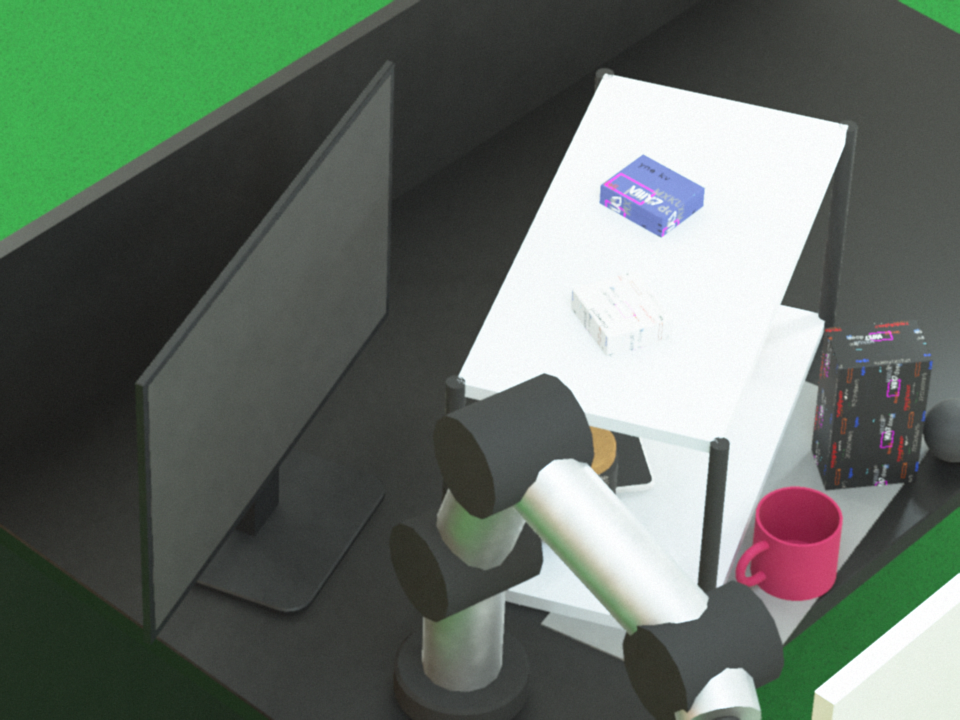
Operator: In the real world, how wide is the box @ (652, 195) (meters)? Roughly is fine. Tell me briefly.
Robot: Best guess: 0.1 m.
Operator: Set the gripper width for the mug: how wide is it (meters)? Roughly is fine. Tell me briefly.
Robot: I'd say 0.1 m.
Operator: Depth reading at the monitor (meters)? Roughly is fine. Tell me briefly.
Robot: 4.1 m, roughly.
